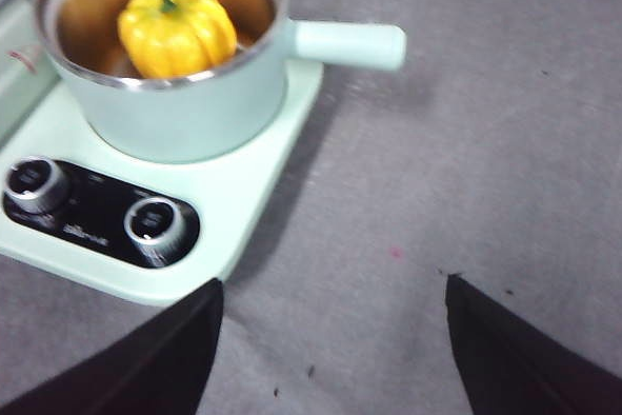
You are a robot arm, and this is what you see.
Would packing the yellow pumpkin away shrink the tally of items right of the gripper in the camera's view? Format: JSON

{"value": "no"}

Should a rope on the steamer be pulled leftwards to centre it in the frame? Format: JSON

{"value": "no"}

